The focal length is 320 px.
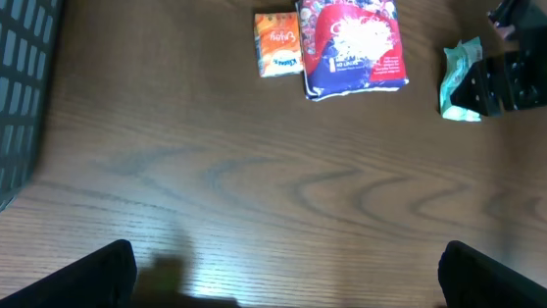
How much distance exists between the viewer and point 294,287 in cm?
43.9

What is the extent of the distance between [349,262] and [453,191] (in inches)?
7.93

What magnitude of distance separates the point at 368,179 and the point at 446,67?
218mm

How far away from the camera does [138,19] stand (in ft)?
1.257

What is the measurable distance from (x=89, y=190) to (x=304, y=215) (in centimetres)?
26.7

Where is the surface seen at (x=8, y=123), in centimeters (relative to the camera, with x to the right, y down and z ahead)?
(-22.7, -2.7, 27.9)

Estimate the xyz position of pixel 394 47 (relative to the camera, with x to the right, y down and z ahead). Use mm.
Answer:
(153, -134, 391)

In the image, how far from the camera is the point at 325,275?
448 millimetres

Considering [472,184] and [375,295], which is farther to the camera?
[472,184]

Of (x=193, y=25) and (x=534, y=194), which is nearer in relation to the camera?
(x=193, y=25)

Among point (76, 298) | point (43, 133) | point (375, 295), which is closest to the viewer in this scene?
point (76, 298)

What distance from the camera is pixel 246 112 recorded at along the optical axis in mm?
415

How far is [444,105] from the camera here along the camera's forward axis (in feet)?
1.527

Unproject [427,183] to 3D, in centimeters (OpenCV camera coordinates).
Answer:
(23.7, 4.6, 47.9)

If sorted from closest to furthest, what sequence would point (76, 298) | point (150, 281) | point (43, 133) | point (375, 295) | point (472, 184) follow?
1. point (76, 298)
2. point (43, 133)
3. point (150, 281)
4. point (375, 295)
5. point (472, 184)

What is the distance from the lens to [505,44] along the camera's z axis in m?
0.502

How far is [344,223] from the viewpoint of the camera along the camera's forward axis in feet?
1.480

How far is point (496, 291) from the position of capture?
2.70 inches

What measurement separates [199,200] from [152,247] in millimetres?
79

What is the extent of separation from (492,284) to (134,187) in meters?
0.387

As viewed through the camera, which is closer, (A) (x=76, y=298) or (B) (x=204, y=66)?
(A) (x=76, y=298)

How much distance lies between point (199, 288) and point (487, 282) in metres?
0.395

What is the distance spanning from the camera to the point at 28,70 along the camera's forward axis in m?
0.300
